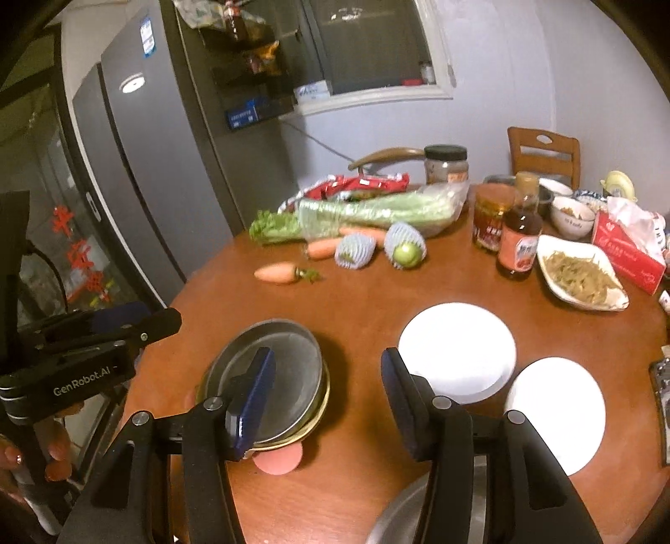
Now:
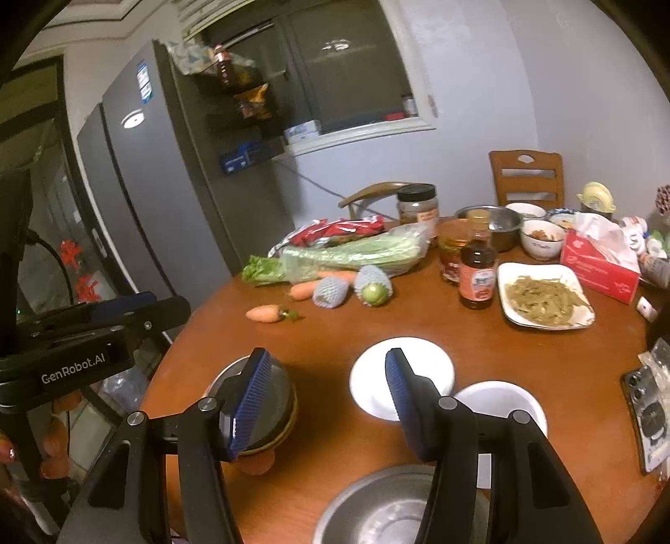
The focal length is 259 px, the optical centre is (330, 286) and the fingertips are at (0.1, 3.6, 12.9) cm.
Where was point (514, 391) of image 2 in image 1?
[575, 369]
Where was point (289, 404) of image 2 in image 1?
[322, 384]
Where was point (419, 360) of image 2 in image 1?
[478, 330]
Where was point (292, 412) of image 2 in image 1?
[325, 394]
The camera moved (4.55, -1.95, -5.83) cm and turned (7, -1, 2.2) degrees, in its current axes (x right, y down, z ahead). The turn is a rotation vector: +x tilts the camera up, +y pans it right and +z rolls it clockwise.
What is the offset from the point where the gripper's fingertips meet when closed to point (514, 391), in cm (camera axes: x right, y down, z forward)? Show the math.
In image 1: (575, 369)
Lens distortion: too large to triangulate
Depth ≈ 19.0 cm
Right of the camera ≈ 18.0 cm
Down from the camera ≈ 10.3 cm
Offset = (right, down, depth) − fingertips = (18.0, 10.3, 19.0) − (0.1, 3.6, 12.9) = (17.9, 6.7, 6.1) cm
Would closing now pinch that exact spot? no
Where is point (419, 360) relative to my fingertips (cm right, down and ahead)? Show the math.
In image 1: (478, 330)
Lens distortion: too large to triangulate
Depth ≈ 27.6 cm
Right of the camera ≈ 10.2 cm
Down from the camera ≈ 8.5 cm
Offset = (right, down, depth) − fingertips = (10.2, 8.5, 27.6) − (0.1, 3.6, 12.9) = (10.1, 4.9, 14.7) cm
Would closing now pinch that exact spot? no
